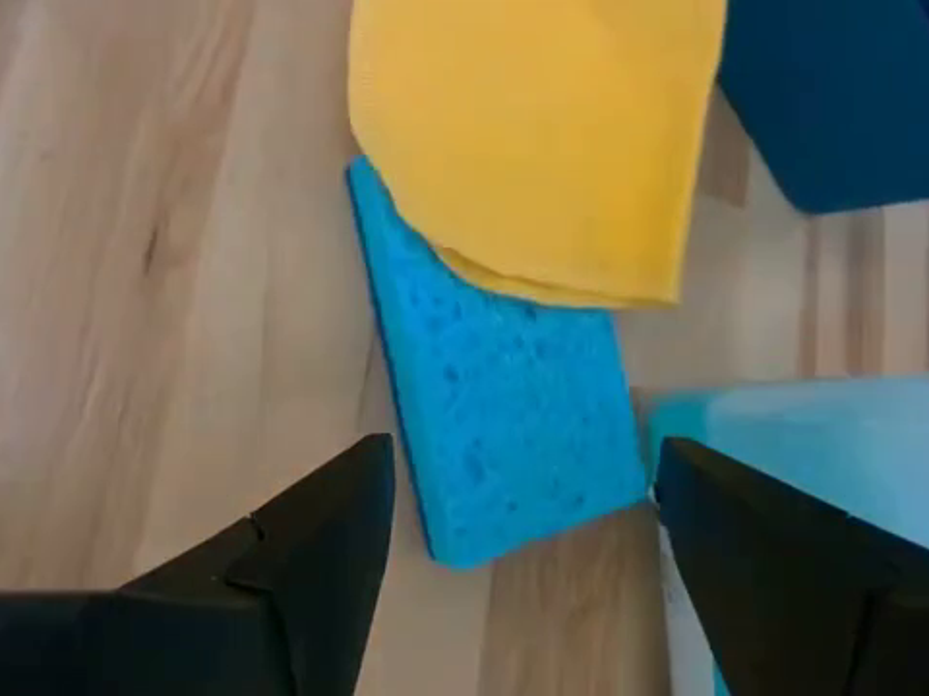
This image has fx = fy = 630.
Would moving the gripper 1in in its pointing direction leave it still before the yellow cloth located at x=527, y=99?
[a] No
[b] Yes
Answer: b
For alignment with the yellow cloth located at x=527, y=99, how much vertical motion in the tool frame does the gripper need?
[a] down by 2.4in
[b] up by 2.4in
Answer: b
